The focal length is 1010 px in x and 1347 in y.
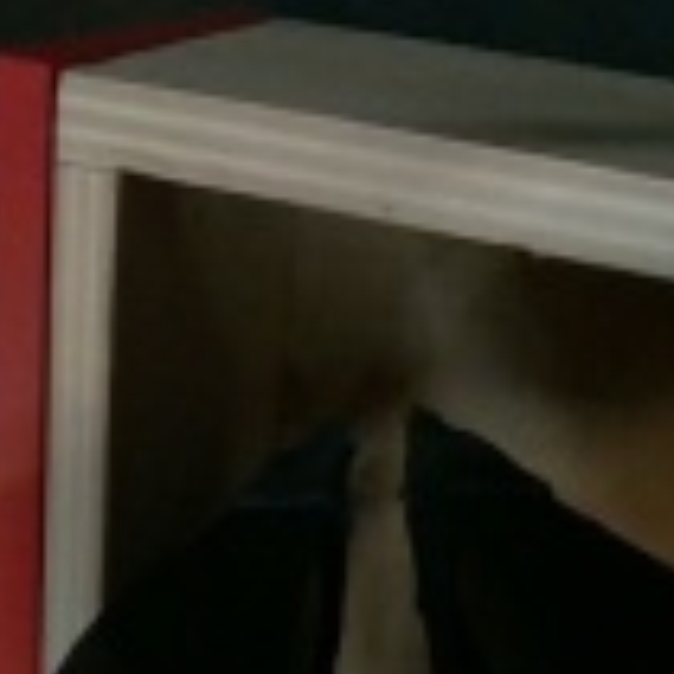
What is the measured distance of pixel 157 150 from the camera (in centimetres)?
9.3

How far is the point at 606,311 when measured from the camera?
0.534 ft

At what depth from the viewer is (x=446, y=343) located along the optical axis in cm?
16.5

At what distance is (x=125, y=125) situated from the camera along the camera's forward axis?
0.093 m

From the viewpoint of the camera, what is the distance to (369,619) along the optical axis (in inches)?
7.08

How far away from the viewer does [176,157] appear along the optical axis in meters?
0.093

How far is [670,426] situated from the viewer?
0.165 m

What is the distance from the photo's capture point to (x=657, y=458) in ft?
0.545

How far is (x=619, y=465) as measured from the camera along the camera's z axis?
16.7 cm
